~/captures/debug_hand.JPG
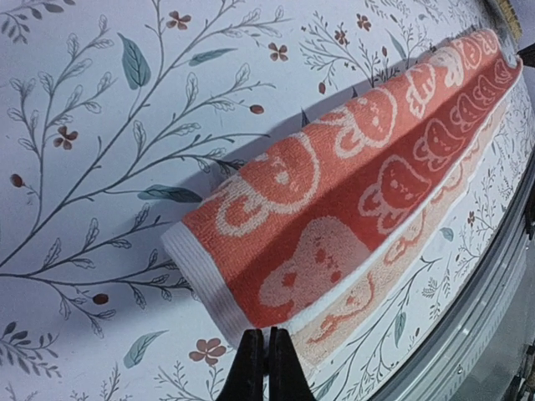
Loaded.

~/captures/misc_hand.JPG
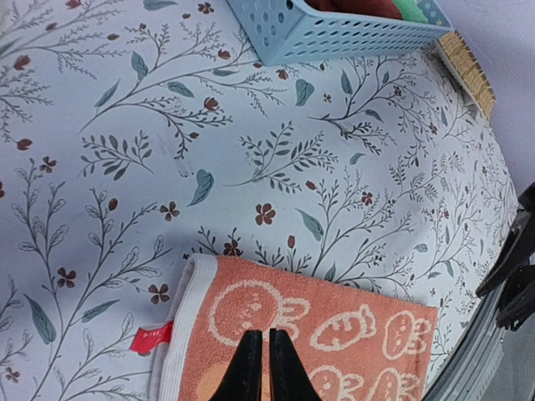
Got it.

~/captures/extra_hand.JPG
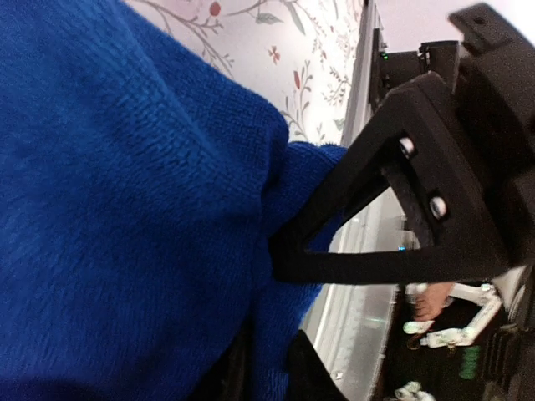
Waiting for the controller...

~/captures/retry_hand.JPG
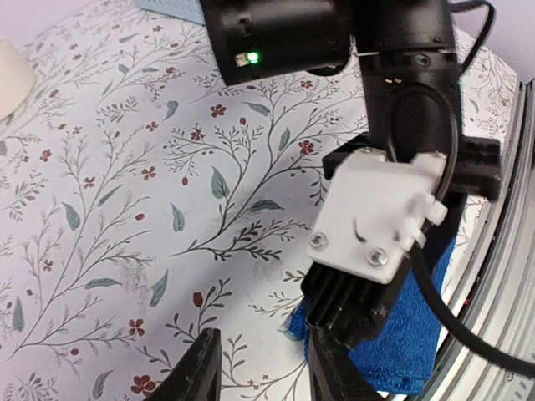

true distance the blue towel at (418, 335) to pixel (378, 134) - 12.7 centimetres
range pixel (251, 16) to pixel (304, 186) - 16.4 centimetres
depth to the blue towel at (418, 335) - 14.9 centimetres
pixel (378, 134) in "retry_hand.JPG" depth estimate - 13.8 centimetres
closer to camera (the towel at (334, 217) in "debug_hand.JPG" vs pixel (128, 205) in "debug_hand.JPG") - pixel (128, 205) in "debug_hand.JPG"
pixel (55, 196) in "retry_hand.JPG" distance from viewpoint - 22.6 centimetres
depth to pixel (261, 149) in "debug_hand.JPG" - 15.3 centimetres
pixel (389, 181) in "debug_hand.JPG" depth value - 17.7 centimetres
